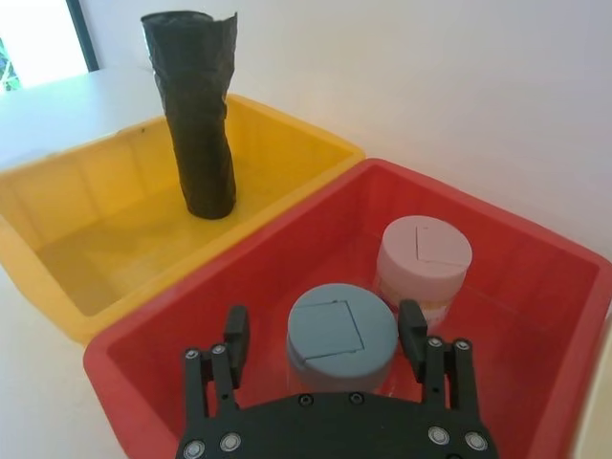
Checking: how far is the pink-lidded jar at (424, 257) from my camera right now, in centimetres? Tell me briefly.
20 cm or so.
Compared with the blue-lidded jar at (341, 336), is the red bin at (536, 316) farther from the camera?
Yes
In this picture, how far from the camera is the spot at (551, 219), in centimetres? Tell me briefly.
I'd estimate 31 cm.
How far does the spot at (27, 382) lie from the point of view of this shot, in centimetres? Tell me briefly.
About 23 cm.
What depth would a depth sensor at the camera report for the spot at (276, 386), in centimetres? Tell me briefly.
The depth is 23 cm.
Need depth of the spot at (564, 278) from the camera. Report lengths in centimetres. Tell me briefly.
That's 23 cm.
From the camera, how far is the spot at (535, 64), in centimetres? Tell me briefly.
About 26 cm.
